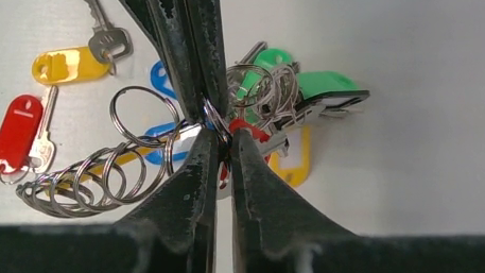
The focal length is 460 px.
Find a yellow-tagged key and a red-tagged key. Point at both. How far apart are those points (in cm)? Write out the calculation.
Yellow-tagged key: at (69, 65), depth ~ 28.0 cm
Red-tagged key: at (19, 126), depth ~ 27.2 cm
Gap across the image ~ 4.6 cm
Depth gap = 28.0 - 27.2 = 0.8 cm
Straight-line distance = sqrt(gap across the image**2 + depth gap**2) = sqrt(4.6**2 + 0.8**2) = 4.7 cm
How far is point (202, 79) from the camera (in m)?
0.133
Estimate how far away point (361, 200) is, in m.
0.255
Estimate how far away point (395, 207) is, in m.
0.253
